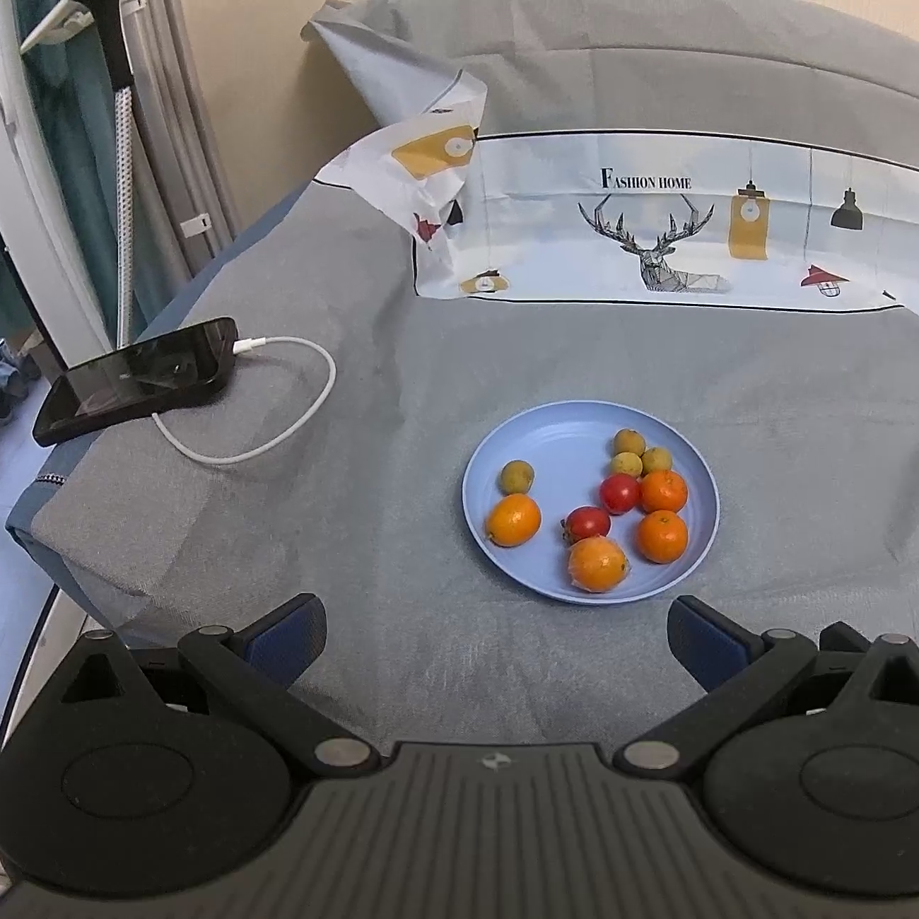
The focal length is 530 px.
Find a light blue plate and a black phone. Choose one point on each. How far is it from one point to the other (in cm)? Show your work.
Light blue plate: pixel (564, 438), depth ~ 44.2 cm
Black phone: pixel (179, 368), depth ~ 27.9 cm
Offset across the image ~ 25.5 cm
Depth offset = 44.2 - 27.9 = 16.3 cm
Straight-line distance = sqrt(offset across the image**2 + depth offset**2) = sqrt(25.5**2 + 16.3**2) = 30.3 cm
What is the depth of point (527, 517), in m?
0.368
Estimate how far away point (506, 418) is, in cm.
47.4
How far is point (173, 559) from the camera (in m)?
0.223
